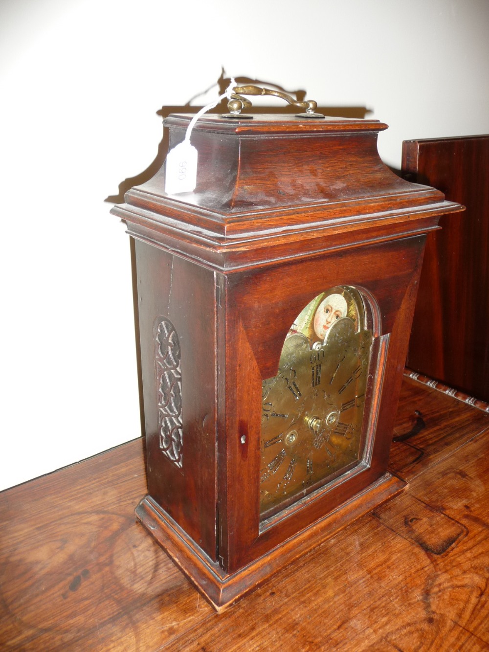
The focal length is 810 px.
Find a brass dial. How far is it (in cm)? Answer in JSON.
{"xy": [315, 399], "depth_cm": 67.8}
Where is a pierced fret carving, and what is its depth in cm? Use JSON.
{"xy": [169, 390], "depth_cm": 66.2}
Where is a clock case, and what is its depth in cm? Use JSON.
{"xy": [244, 318], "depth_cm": 57.3}
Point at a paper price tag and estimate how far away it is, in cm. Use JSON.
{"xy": [181, 168], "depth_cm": 58.9}
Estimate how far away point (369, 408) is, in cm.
72.9
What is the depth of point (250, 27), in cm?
77.1
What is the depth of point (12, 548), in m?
0.69
